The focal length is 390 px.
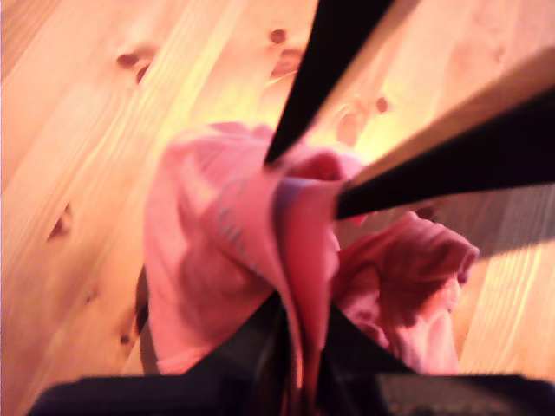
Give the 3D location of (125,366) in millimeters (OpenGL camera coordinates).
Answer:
(-115, -108, -281)

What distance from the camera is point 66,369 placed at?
0.908ft

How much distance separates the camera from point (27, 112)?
0.31 meters

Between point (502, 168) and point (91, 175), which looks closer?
point (502, 168)

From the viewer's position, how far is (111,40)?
0.33m

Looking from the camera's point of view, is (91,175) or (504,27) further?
(504,27)

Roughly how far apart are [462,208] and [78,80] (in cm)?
33.3

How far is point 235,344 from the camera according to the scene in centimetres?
9.2

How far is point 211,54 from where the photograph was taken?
0.34 meters

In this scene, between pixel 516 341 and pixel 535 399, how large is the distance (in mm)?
314

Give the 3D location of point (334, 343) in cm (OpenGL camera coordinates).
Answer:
(1.1, -3.0, -9.2)

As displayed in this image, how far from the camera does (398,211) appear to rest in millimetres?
324

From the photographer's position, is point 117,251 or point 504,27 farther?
point 504,27

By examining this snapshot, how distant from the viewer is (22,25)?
1.051 ft

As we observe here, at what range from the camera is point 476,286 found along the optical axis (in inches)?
12.64

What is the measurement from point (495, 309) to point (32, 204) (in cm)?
37.0

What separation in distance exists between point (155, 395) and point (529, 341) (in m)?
0.35

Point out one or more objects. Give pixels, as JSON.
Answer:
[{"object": "underwear", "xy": [218, 252]}]
